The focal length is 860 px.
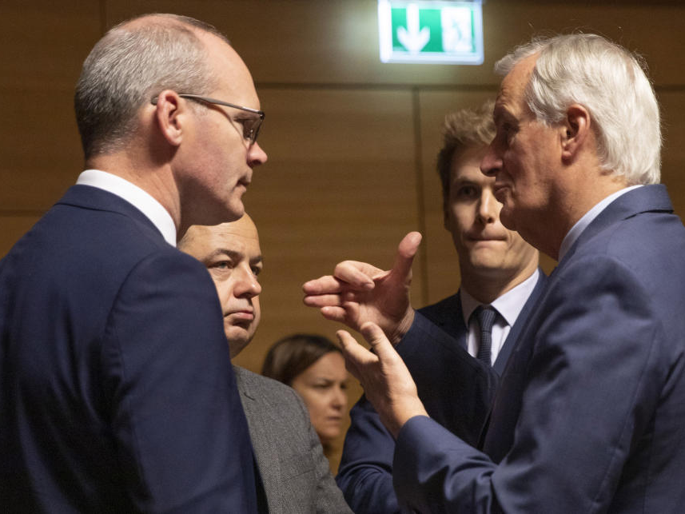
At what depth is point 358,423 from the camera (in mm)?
2418

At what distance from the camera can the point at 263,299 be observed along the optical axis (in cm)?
437

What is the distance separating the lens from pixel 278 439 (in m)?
2.10

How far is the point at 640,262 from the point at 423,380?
88cm

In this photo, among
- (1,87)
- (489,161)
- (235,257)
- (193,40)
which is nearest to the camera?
(193,40)

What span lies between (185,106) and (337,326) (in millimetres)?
2984

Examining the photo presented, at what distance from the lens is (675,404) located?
1.39 m

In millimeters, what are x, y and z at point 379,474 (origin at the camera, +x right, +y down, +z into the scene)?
(98, 578, 2299)

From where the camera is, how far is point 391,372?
1.68 meters

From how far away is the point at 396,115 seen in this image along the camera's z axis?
451cm

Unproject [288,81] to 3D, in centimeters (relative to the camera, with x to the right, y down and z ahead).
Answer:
(-28, -90, 442)

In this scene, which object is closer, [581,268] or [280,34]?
[581,268]

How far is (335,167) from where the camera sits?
4492mm

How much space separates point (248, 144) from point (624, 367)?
791mm

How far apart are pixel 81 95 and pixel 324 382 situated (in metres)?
2.76

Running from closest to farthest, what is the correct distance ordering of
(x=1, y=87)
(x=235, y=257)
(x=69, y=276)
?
(x=69, y=276), (x=235, y=257), (x=1, y=87)

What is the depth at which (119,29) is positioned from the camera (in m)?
1.53

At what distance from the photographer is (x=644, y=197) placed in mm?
1536

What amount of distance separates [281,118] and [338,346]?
3.92 ft

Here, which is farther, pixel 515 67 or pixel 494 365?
pixel 494 365

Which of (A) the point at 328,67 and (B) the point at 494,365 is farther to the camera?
(A) the point at 328,67

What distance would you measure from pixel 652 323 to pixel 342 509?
107 cm

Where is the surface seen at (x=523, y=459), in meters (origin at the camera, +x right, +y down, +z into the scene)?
(0.29, 0.33, 1.39)
